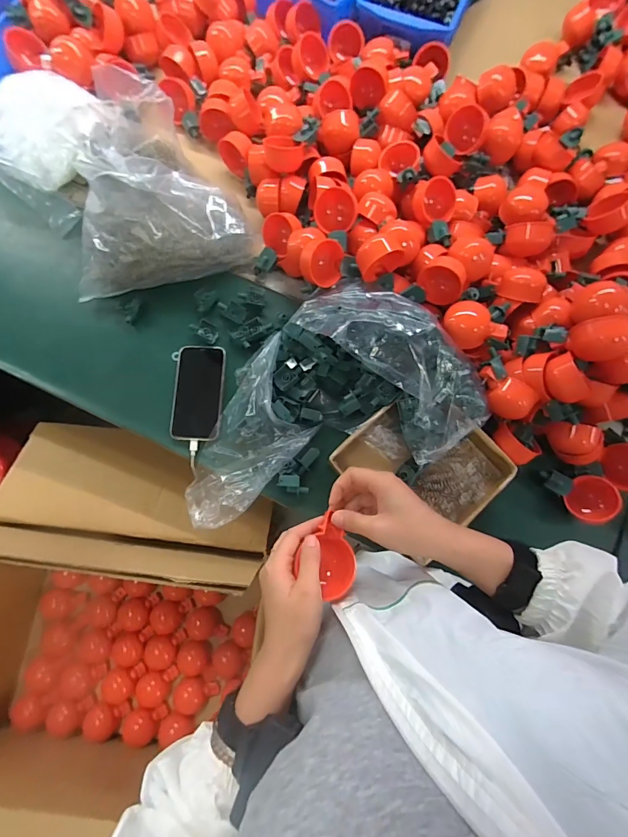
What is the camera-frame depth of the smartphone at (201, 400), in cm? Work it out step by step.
Edge pixels: (203, 346), (192, 441)
Physical span parallel to the image plane: about 14.6 cm
Apparent span = sqrt((203 - 192)^2 + (441 - 346)^2) = 96 px
Focal length: about 390 px
Distance from the camera = focal length * physical span / apparent span = 390 * 14.6 / 96 = 59.3 cm
